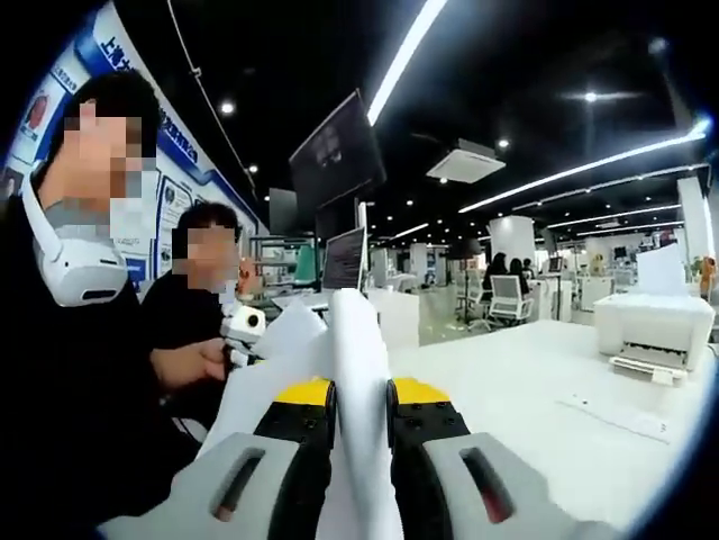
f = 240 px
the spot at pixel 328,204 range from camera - 36 inches
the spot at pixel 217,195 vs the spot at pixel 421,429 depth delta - 111 inches
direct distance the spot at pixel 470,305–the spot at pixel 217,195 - 186 inches
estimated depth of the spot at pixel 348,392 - 4 inches
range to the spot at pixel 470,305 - 164 inches
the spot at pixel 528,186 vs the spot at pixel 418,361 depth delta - 112 inches
